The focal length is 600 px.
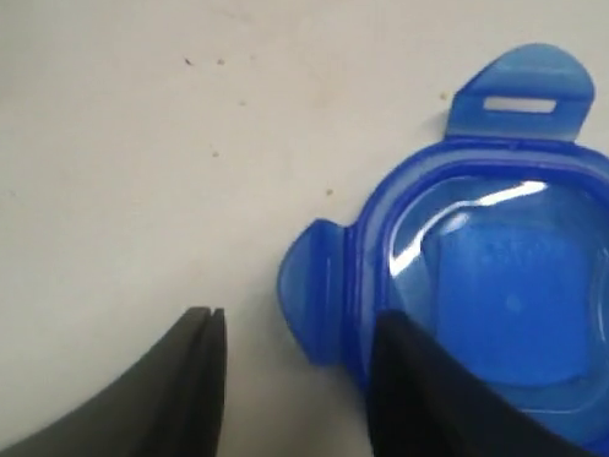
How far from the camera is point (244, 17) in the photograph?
174 millimetres

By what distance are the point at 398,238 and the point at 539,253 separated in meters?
0.035

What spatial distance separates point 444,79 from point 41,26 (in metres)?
0.115

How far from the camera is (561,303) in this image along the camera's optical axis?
14.7cm

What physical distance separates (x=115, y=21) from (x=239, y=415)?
0.373 feet

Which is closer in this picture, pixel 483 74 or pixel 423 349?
pixel 423 349

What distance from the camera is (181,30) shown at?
17.2 centimetres

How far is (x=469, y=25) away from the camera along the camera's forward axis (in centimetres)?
17.5

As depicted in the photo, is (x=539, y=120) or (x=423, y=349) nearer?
(x=423, y=349)

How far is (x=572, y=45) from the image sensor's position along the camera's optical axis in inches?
6.84

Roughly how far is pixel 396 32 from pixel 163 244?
8.9 cm

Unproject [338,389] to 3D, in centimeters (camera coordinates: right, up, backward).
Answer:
(0.9, -4.0, -15.1)

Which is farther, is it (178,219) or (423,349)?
(178,219)

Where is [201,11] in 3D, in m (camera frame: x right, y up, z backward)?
(-0.030, 0.063, -0.174)

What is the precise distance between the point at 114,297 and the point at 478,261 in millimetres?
92

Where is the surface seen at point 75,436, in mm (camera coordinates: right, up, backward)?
(-26, -24, -71)

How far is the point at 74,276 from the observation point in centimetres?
15.7

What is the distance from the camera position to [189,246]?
6.26 inches

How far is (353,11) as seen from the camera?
0.575 feet

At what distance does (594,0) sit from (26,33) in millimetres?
164

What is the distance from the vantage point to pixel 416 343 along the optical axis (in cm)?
10.4
